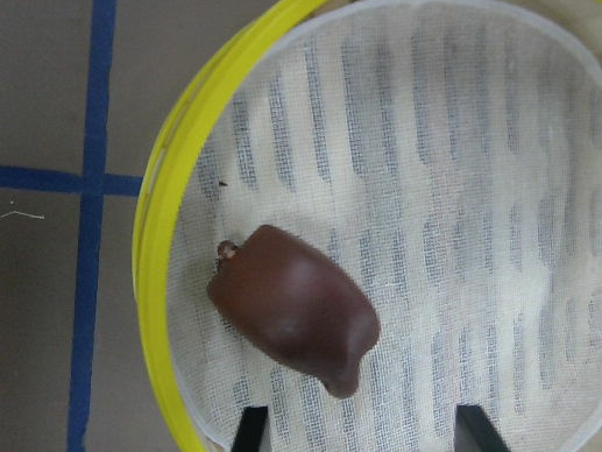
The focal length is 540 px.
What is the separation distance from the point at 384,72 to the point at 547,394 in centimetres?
16.6

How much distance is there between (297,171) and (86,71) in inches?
4.86

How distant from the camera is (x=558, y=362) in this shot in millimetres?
245

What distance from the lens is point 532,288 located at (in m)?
0.235

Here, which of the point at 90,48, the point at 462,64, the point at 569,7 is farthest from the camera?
the point at 90,48

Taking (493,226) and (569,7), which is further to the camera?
(493,226)

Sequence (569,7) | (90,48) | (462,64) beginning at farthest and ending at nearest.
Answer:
(90,48), (462,64), (569,7)

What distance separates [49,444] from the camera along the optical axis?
27.7 cm

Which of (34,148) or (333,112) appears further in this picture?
(34,148)

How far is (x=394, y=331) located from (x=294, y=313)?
2.61 inches

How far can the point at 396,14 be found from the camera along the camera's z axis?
190 mm

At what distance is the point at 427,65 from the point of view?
20.4cm

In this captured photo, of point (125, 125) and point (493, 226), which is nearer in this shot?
point (493, 226)

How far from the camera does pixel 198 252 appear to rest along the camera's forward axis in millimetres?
187

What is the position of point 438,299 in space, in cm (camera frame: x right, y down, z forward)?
(5.8, 3.1, 22.4)

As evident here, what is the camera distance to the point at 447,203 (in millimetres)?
218

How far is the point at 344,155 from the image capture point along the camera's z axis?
20.2 centimetres

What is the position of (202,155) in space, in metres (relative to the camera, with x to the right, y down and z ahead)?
(-0.033, -0.024, 0.184)

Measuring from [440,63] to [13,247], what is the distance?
0.208 metres

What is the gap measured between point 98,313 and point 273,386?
113 millimetres

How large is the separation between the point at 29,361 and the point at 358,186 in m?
0.186

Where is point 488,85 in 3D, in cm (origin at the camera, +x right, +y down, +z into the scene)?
(7.5, -5.6, 21.3)

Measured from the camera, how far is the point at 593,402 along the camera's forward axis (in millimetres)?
233
